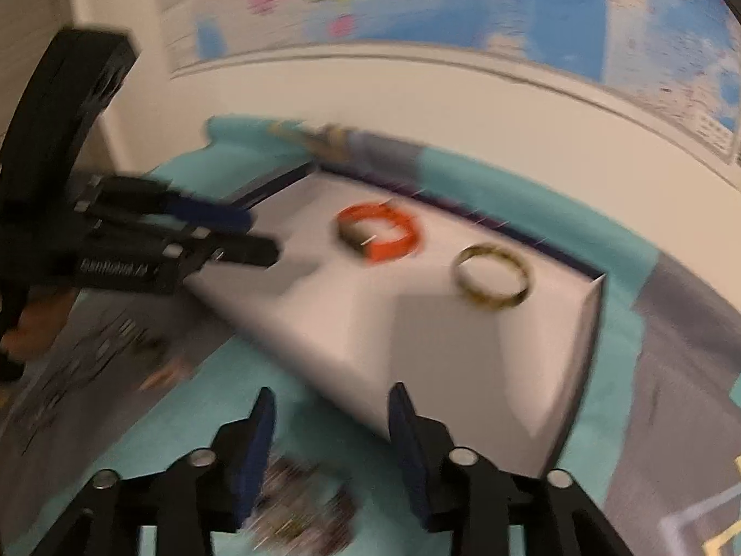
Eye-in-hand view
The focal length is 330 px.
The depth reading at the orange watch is 0.24 meters.
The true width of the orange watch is 0.06 meters.
